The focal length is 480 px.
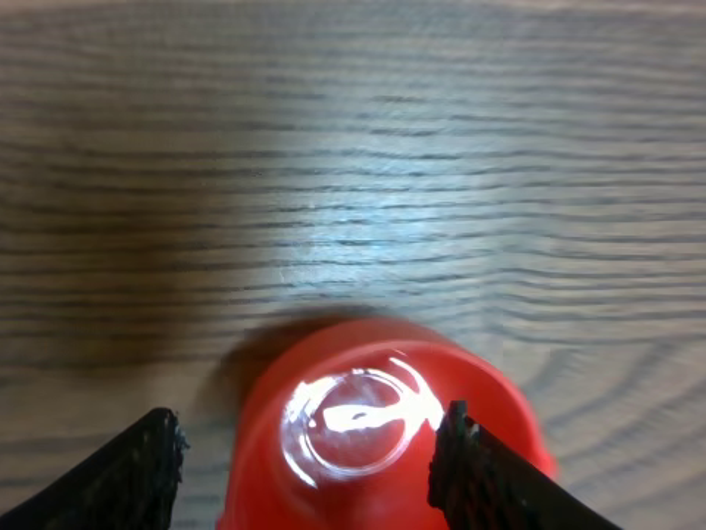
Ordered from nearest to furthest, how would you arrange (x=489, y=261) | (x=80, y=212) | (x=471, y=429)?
(x=471, y=429), (x=80, y=212), (x=489, y=261)

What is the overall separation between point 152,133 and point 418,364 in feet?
0.278

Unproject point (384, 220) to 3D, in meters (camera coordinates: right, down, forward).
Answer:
(0.008, -0.011, 0.123)

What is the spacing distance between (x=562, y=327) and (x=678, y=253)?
1.57 inches

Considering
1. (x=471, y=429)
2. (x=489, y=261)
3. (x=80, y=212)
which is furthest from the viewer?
(x=489, y=261)

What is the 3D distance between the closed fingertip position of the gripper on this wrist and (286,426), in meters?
0.022

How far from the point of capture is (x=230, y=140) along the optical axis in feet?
0.374

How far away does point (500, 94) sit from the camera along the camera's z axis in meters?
0.126

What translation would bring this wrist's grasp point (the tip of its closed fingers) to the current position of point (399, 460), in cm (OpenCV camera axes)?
(2.0, 1.6, 2.8)

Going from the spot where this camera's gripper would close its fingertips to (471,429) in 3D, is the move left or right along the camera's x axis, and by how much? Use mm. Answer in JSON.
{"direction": "right", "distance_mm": 29}

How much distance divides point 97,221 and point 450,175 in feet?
0.289

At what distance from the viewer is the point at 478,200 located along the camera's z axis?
0.127 meters

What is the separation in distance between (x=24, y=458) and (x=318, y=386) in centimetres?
7.4

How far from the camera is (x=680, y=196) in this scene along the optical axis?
0.454ft

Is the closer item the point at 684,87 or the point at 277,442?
the point at 277,442

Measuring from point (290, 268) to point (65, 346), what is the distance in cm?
5.8

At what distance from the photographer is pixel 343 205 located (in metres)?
0.120

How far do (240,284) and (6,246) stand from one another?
0.055m

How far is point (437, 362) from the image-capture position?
4.49 inches

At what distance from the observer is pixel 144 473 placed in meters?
0.074

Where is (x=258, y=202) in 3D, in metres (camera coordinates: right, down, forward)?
(-0.023, -0.015, 0.116)

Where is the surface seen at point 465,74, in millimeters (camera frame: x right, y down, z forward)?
(28, -49, 124)

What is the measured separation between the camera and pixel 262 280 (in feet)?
0.387

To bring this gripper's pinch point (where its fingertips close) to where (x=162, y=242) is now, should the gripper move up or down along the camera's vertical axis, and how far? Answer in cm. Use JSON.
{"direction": "up", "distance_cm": 4.0}

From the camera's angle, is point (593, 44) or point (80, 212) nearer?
point (80, 212)

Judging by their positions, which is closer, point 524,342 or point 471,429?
point 471,429

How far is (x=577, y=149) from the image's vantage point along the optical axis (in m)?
0.131
